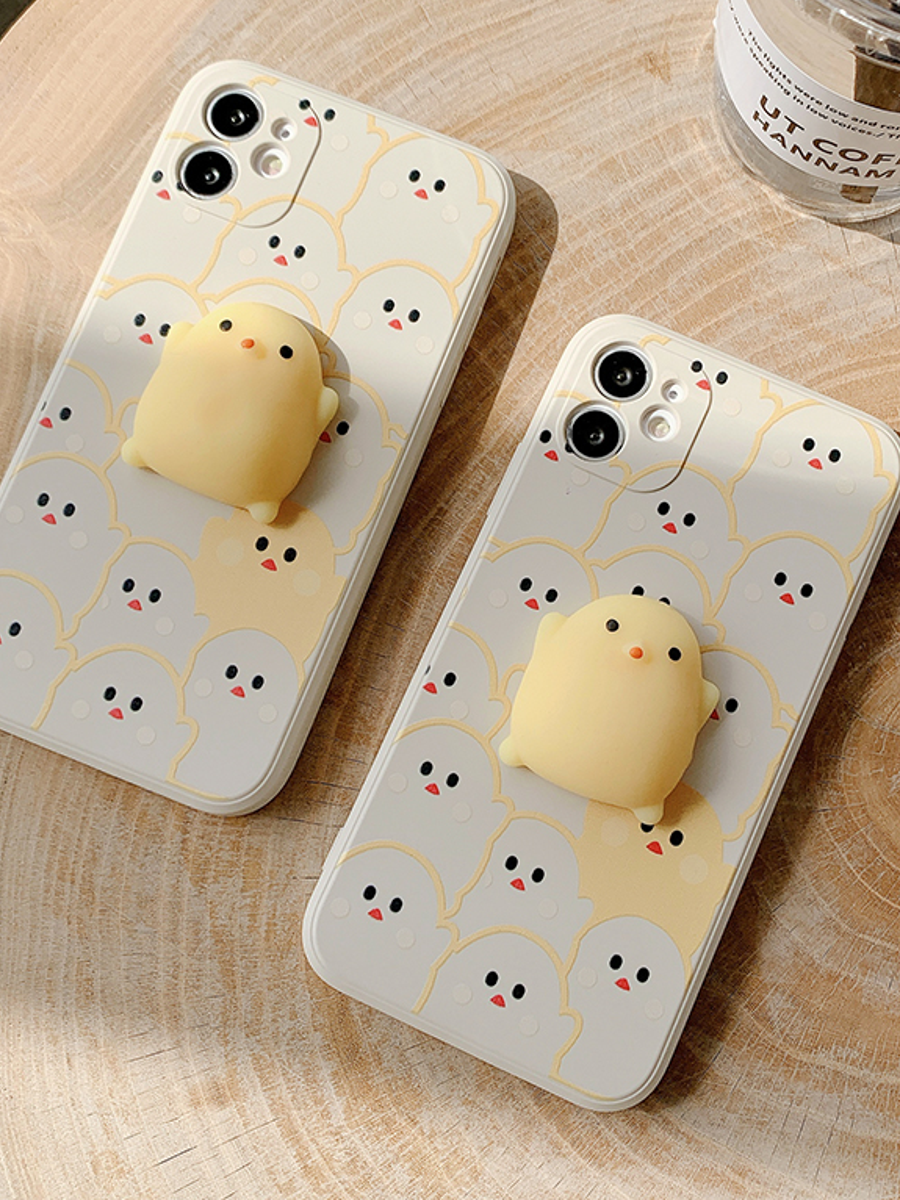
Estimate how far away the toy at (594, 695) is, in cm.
24.6
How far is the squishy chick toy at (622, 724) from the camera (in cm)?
24.6
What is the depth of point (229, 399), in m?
0.245
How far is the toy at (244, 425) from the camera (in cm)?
25.4
